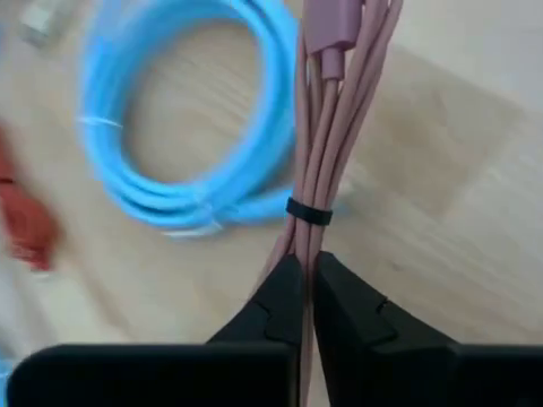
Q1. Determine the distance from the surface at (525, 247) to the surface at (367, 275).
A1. 5.5 cm.

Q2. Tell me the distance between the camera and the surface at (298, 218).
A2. 10.1 cm.

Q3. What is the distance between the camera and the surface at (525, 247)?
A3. 12.4 cm.

